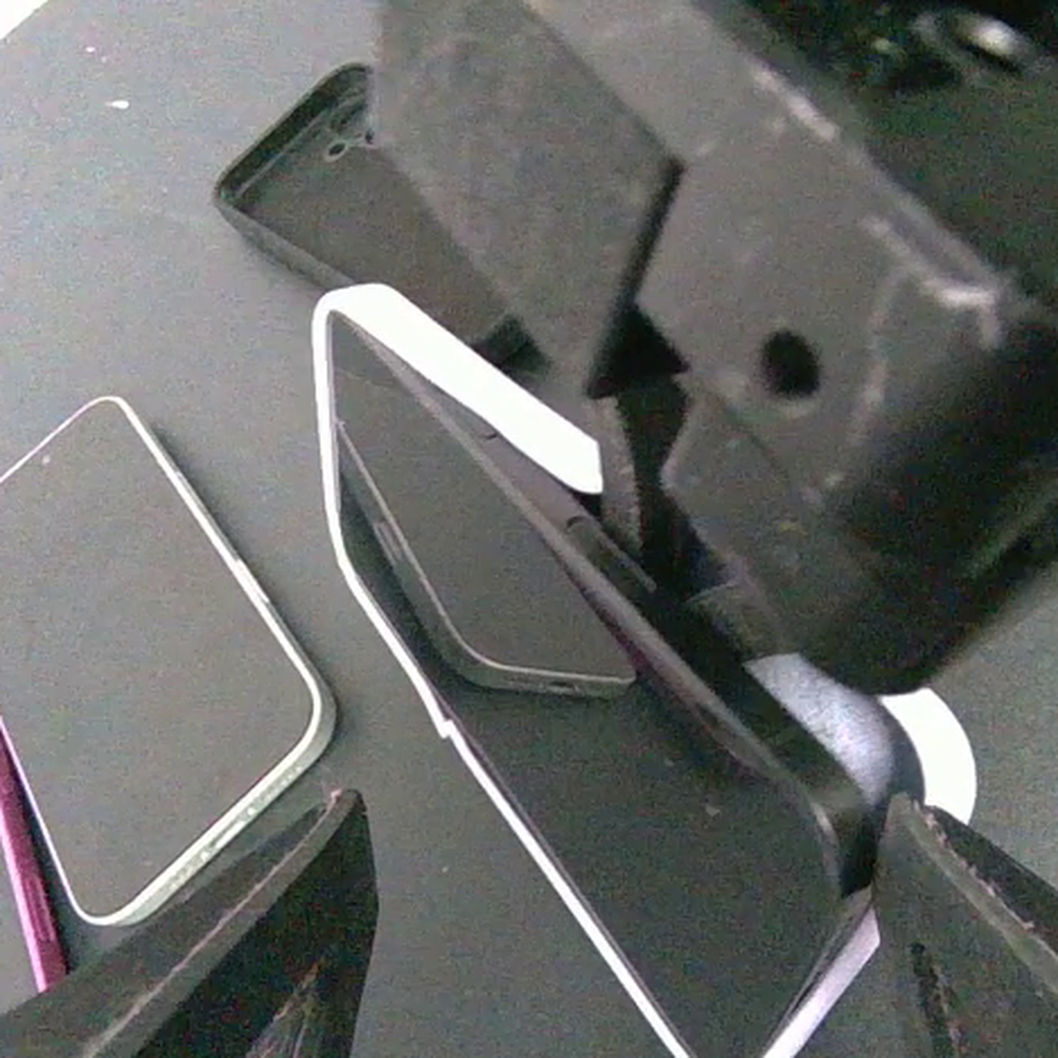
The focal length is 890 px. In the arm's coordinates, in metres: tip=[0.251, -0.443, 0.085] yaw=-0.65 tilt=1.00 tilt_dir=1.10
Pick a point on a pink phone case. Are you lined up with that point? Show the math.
Pink phone case: pixel (28, 889)
Going straight down, the gripper lands at: (679, 894)
Offset right in the image ≈ -0.159 m
Offset up in the image ≈ 0.012 m
Image right, in the arm's axes = (cos(yaw), sin(yaw)) = (cos(-0.65), sin(-0.65)) = (0.796, -0.605)
Image up, in the arm's axes = (-sin(yaw), cos(yaw)) = (0.605, 0.796)
Move = offset right · image right + offset up · image up = -0.159 · (0.796, -0.605) + 0.012 · (0.605, 0.796) = (-0.119, 0.106) m
Goal = tip + move = (0.251, -0.443) + (-0.119, 0.106) = (0.132, -0.337) m
Distance to move = √((-0.119)² + 0.106²) = 0.159 m
Lined up (within 0.02 m)? 0.159 ≥ 0.02, so no
